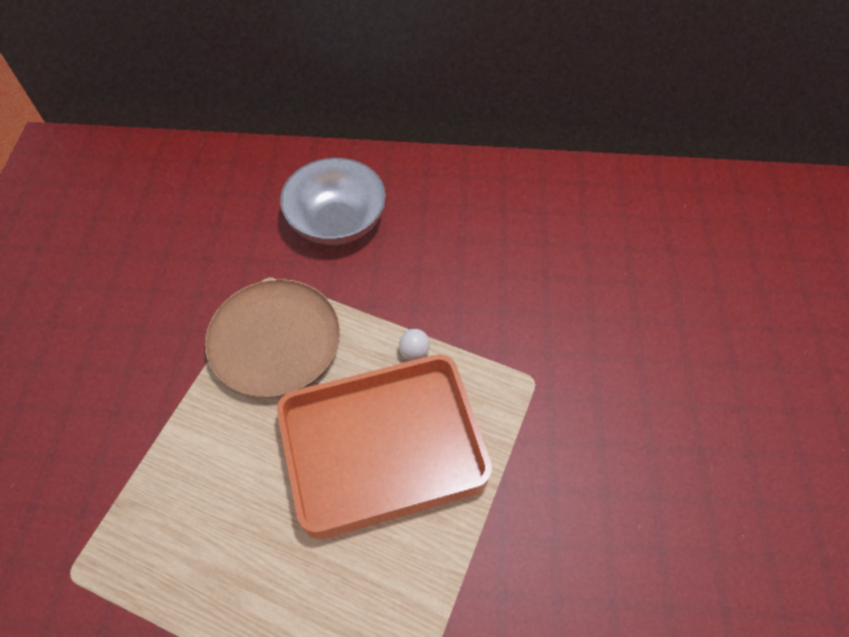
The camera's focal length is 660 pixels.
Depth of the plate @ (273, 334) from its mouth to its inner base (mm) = 18
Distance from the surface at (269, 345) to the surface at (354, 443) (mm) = 165
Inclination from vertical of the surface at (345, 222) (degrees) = 90
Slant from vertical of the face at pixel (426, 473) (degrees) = 90
